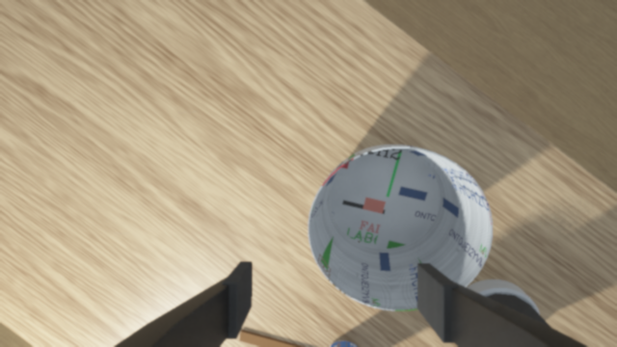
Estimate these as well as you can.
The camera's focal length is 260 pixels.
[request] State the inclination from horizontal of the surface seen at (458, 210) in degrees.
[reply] 81°
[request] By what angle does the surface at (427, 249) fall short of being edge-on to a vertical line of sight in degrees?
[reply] 10°
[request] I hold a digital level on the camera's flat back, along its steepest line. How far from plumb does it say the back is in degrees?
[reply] 74°
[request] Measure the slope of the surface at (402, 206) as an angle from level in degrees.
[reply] 0°
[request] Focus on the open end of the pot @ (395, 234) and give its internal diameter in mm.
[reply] 154 millimetres
